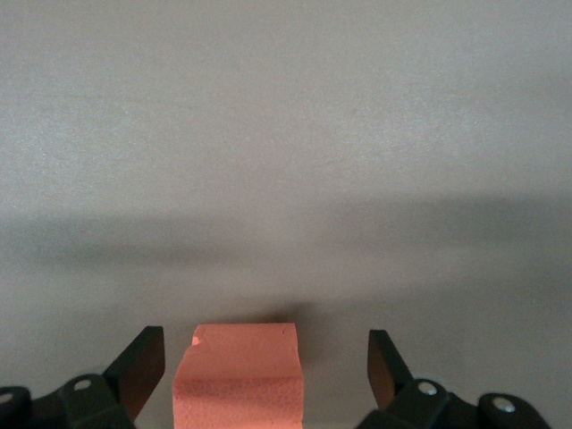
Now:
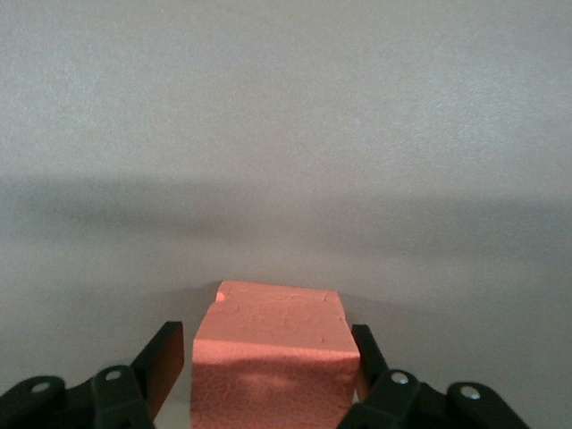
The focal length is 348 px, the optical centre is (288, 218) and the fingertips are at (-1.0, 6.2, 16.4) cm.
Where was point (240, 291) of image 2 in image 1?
[212, 333]
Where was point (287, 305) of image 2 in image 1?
[250, 341]
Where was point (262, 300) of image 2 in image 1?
[229, 339]
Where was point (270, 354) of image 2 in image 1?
[233, 384]
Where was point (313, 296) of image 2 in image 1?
[273, 330]
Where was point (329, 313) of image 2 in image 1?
[284, 344]
